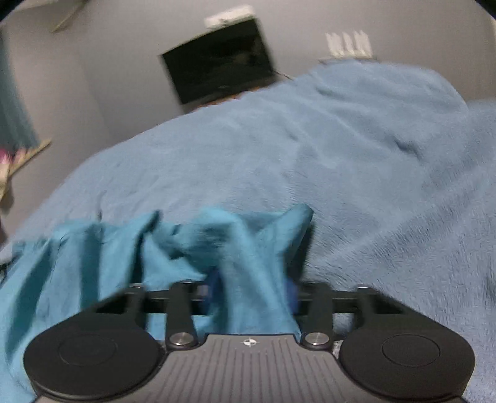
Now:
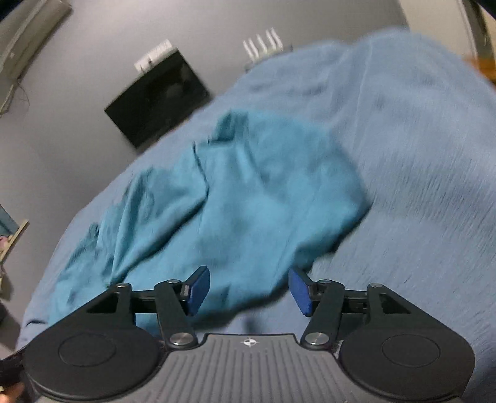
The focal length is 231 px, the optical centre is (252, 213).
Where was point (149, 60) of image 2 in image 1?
[221, 20]
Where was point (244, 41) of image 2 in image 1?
[327, 34]
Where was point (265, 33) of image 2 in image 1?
[353, 33]
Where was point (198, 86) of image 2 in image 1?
[265, 64]
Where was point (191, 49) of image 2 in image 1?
[270, 23]
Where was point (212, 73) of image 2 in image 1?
[284, 55]
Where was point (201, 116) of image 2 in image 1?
[250, 99]
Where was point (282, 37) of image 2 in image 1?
[374, 44]
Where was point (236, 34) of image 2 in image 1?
[323, 24]
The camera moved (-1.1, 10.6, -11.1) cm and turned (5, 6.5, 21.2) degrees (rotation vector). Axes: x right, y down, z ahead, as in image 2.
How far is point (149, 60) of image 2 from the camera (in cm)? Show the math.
Match in image 1: (221, 20)
Lens distortion: too large to triangulate
Estimated depth ≈ 136.1 cm
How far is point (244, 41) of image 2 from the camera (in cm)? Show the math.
Match in image 1: (327, 34)
Lens distortion: too large to triangulate
Estimated depth ≈ 136.0 cm
